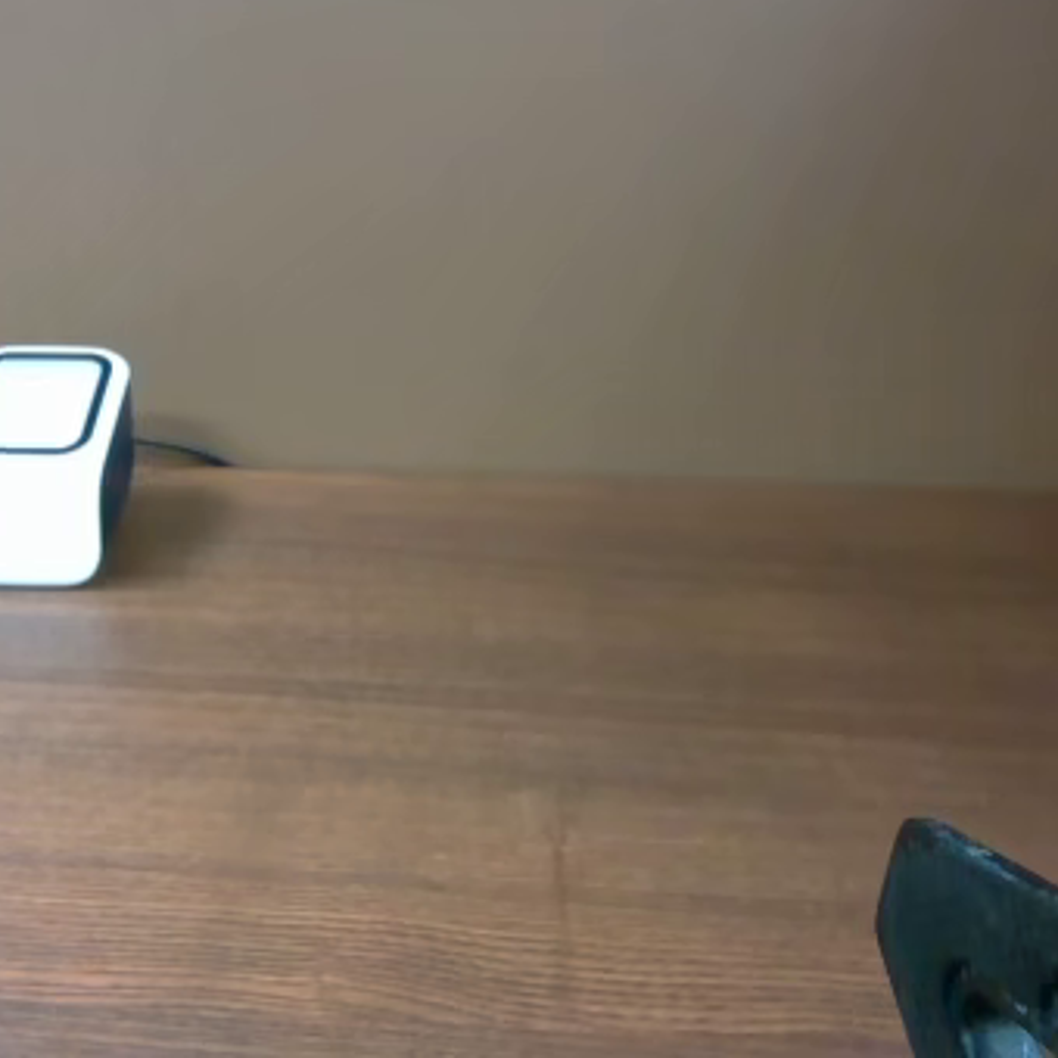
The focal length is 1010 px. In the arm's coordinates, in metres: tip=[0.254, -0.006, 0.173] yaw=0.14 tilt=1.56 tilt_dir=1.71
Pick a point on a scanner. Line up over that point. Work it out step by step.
Scanner: pixel (26, 471)
Going straight down, the gripper lands: below the image
Gap right in the image ≈ -0.175 m
Gap up in the image ≈ 0.372 m
Image right, in the arm's axes = (cos(yaw), sin(yaw)) = (cos(0.14), sin(0.14)) = (0.990, 0.140)
Image up, in the arm's axes = (-sin(yaw), cos(yaw)) = (-0.140, 0.990)
Move = gap right × image right + gap up × image up = -0.175 × (0.990, 0.140) + 0.372 × (-0.140, 0.990) = (-0.225, 0.344) m
Goal = tip + move = (0.254, -0.006) + (-0.225, 0.344) = (0.029, 0.338) m
Distance to move = √((-0.225)² + 0.344²) = 0.411 m
Lined up before the move (within 0.02 m)? 0.411 ≥ 0.02, so no
